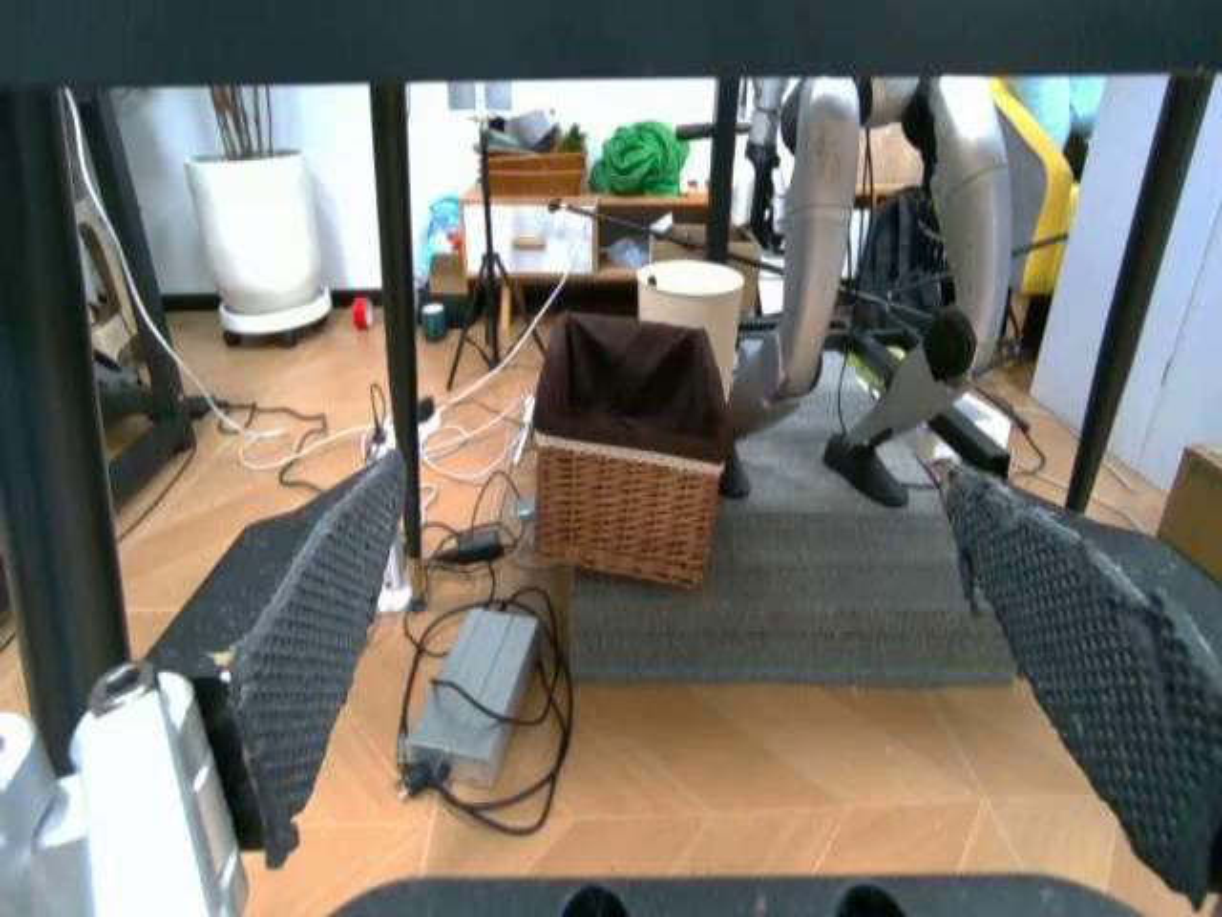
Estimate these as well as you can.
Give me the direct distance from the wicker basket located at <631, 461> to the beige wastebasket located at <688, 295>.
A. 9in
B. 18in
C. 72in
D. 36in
B. 18in
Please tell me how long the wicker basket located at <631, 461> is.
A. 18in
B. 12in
B. 12in
